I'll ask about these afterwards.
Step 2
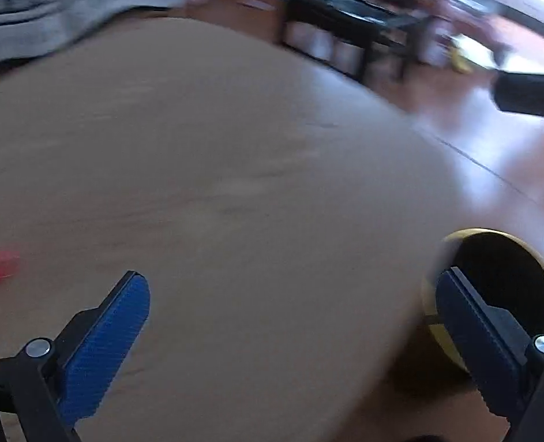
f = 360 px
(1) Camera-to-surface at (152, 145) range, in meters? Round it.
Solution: 0.29
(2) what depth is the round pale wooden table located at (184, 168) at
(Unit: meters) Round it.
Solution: 0.28
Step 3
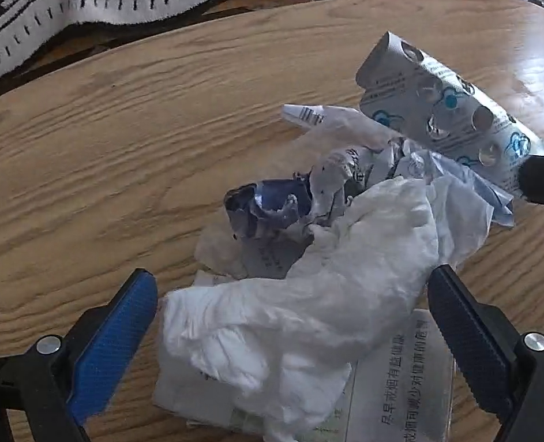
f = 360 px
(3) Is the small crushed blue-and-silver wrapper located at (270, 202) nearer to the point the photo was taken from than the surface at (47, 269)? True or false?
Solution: true
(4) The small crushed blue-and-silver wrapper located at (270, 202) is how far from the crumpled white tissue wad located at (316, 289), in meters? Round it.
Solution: 0.04
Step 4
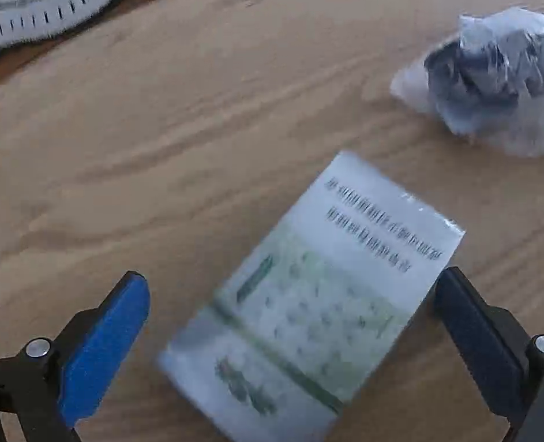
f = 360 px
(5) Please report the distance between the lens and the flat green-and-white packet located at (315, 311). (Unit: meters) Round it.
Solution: 0.11
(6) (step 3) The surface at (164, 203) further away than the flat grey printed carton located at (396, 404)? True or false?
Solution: true
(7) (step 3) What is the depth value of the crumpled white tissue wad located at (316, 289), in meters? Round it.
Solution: 0.10
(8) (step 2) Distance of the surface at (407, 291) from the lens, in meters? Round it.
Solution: 0.22
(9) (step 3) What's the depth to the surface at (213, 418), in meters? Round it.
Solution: 0.11
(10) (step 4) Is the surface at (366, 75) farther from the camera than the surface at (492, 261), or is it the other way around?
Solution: surface at (366, 75)
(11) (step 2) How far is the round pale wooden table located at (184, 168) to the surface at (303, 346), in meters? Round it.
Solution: 0.16
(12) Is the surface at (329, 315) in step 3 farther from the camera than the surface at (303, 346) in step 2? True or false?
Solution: false
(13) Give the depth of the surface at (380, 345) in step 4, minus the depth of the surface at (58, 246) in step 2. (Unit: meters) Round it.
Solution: -0.13
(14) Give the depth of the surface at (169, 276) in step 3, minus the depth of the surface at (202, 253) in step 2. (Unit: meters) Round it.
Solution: -0.08
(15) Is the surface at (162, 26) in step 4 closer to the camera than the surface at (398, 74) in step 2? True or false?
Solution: true
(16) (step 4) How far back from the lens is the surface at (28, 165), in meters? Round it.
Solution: 0.19
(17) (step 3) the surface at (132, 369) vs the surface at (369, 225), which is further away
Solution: surface at (132, 369)
